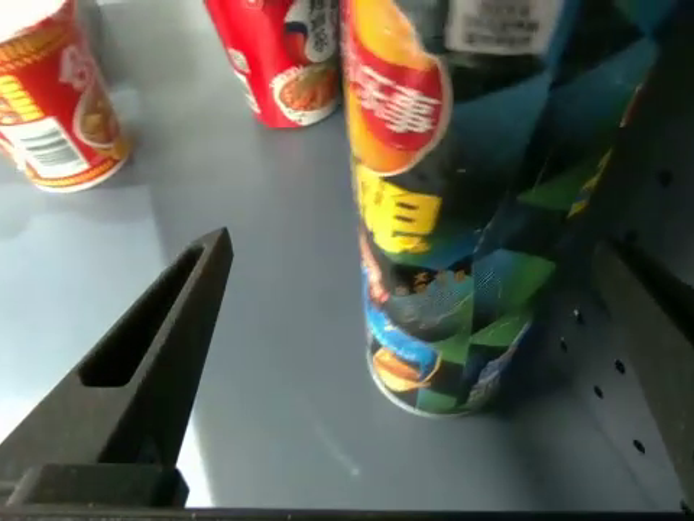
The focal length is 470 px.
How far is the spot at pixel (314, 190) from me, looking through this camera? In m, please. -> 0.327
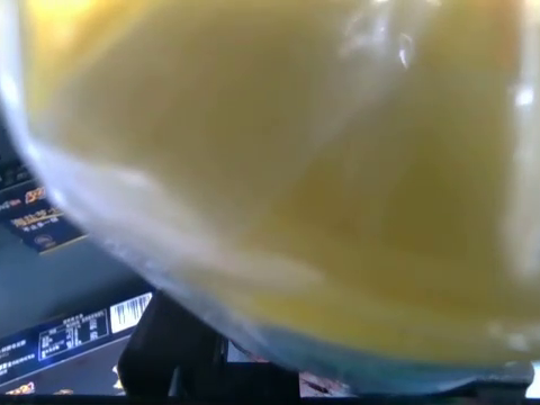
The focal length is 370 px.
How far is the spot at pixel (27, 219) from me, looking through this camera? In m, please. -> 0.371
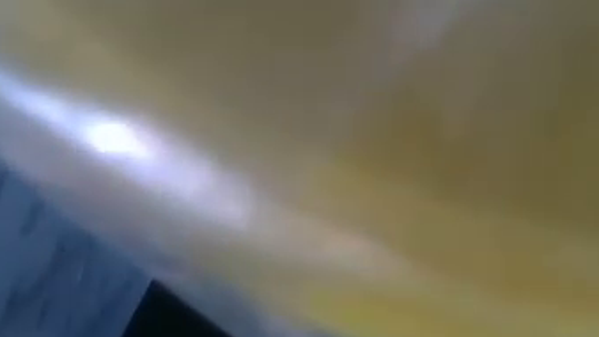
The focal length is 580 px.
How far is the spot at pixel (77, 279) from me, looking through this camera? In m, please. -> 0.280
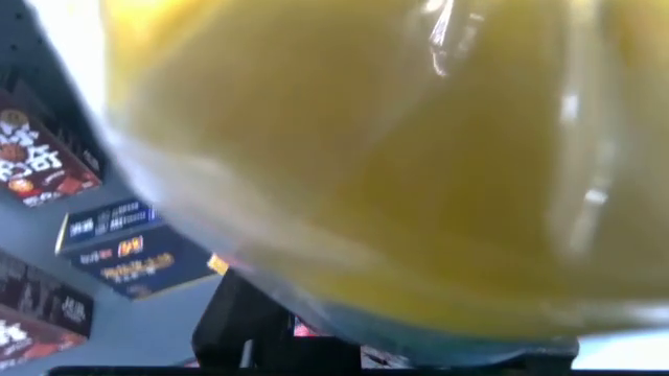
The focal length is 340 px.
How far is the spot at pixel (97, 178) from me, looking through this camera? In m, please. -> 0.417
